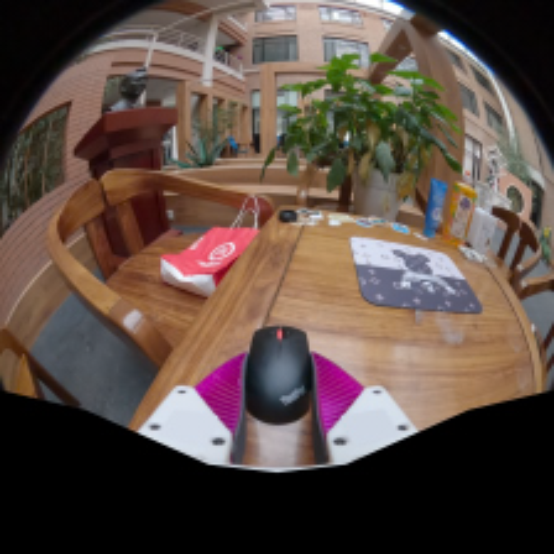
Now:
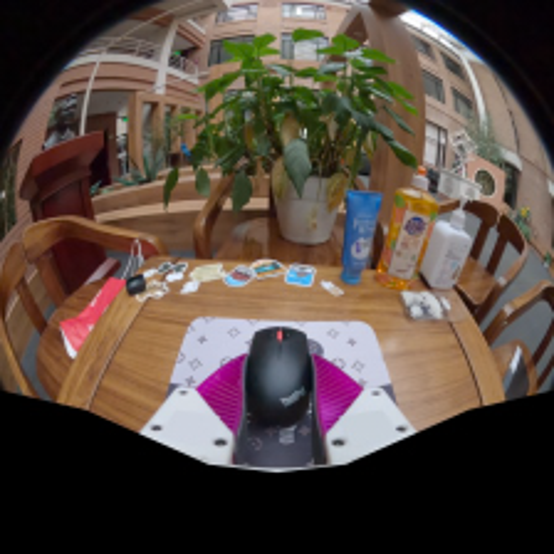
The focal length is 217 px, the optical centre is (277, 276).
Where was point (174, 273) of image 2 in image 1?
[314, 214]
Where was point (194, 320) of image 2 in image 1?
[349, 238]
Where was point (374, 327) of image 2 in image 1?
[449, 257]
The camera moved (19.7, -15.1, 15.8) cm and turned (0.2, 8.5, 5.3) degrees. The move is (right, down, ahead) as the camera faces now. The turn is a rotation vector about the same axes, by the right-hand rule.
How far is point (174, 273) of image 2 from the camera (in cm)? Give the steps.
Same point in image 1: (314, 214)
Lens distortion: too large to triangulate
Depth by eye ≈ 38.2 cm
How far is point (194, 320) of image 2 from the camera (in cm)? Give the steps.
Same point in image 1: (349, 238)
Lens distortion: too large to triangulate
Depth by eye ≈ 29.0 cm
